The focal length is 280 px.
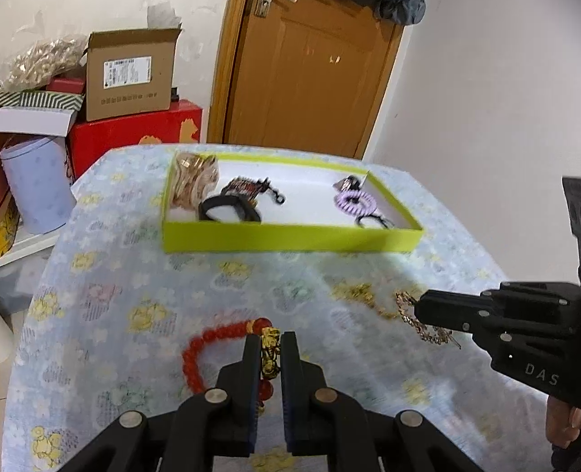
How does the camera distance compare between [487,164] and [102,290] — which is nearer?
[102,290]

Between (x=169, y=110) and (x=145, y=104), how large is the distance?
0.263ft

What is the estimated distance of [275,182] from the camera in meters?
0.369

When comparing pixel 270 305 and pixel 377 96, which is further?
pixel 377 96

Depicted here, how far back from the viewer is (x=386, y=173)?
534mm

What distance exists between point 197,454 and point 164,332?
5.22 inches

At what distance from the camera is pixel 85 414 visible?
0.332 ft

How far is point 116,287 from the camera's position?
180 millimetres

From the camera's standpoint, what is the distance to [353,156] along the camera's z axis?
1.519 m

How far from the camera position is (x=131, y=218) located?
24.9cm

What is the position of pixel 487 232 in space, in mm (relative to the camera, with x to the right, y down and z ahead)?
(953, -49, 1099)

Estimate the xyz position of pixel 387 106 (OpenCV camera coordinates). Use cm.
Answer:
(55.9, -74.6, 140.0)

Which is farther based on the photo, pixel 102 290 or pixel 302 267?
pixel 302 267

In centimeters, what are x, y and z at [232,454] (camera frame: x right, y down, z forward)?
(-1.5, 6.1, 5.9)

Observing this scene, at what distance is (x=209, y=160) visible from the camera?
282mm

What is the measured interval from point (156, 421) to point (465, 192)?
4.761ft

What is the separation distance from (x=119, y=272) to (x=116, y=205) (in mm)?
110

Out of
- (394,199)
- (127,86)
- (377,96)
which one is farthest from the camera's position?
(377,96)

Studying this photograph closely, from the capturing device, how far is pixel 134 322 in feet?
0.533

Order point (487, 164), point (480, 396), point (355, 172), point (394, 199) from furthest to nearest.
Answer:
point (487, 164) > point (355, 172) > point (394, 199) > point (480, 396)

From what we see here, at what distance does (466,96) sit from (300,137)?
2.818 feet

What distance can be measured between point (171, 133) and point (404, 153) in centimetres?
120.1

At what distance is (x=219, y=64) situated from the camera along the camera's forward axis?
32.11 inches
